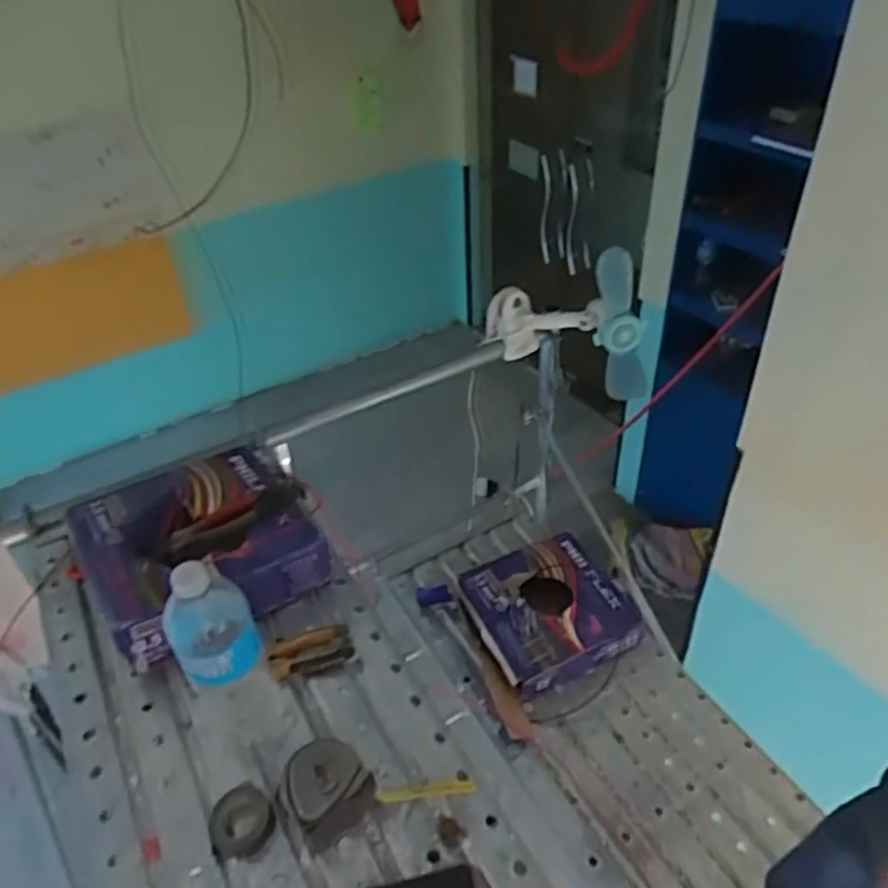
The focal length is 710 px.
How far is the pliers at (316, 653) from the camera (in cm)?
86.3
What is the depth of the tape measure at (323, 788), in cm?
72.4
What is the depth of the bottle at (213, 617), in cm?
68.9
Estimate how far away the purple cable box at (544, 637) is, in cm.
137.3
